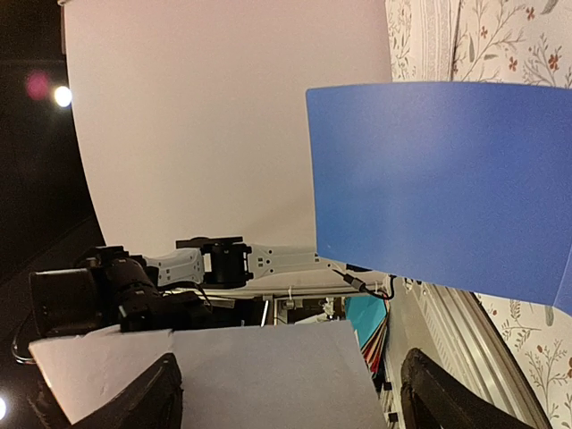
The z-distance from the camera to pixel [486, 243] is 19.1 centimeters.
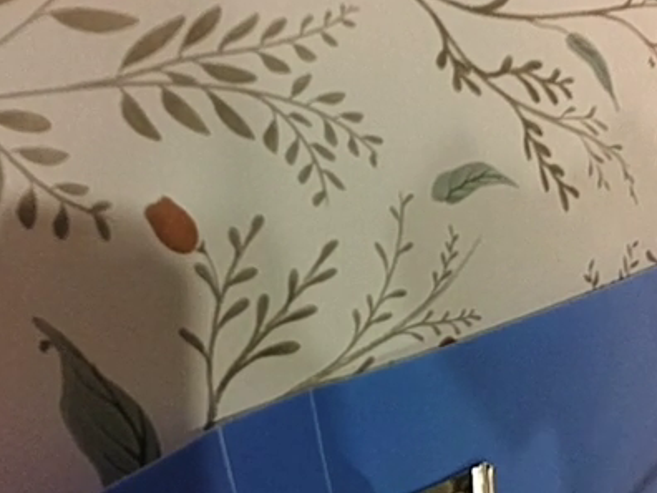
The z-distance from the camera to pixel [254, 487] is 8.7 centimeters.
